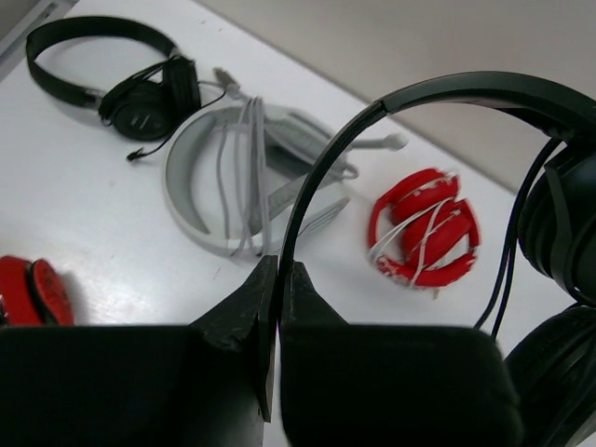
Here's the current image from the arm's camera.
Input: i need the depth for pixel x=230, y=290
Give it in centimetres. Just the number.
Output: 41.5
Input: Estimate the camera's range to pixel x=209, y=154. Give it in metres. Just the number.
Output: 0.446
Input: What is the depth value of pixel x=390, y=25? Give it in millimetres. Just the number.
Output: 421
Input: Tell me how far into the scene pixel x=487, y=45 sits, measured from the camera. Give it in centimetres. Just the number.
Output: 39.4
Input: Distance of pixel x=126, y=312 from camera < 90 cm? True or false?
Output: True.
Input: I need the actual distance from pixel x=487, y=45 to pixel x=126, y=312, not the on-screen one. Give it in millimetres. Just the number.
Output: 480
